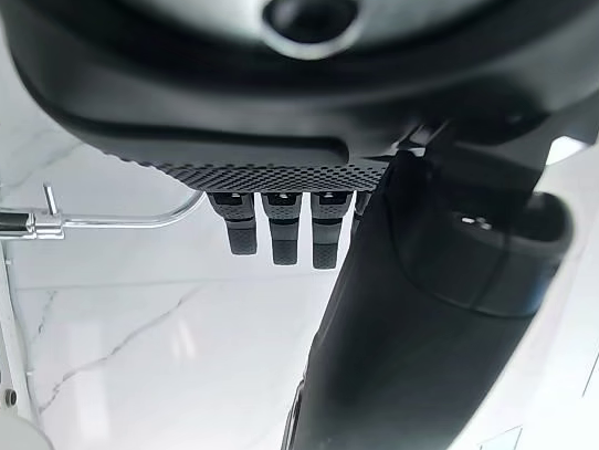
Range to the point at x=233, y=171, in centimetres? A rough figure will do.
Approximately 10 centimetres.
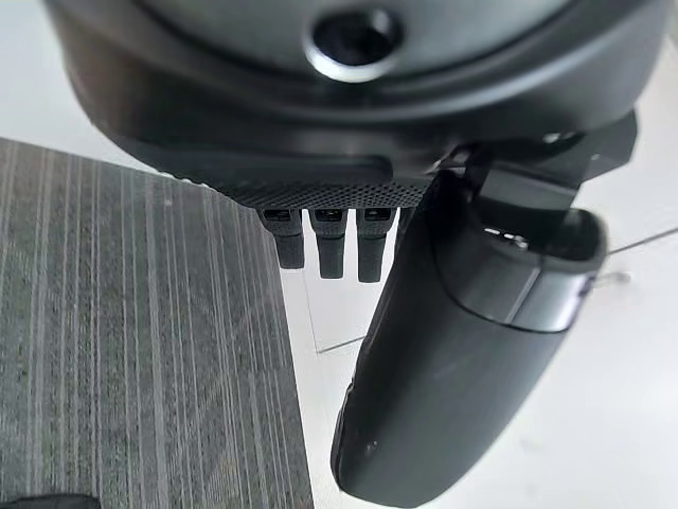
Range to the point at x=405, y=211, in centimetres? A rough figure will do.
Approximately 10 centimetres.
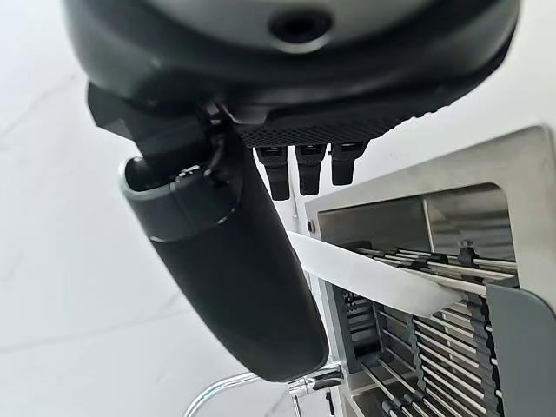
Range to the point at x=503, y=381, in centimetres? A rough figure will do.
Approximately 14 centimetres.
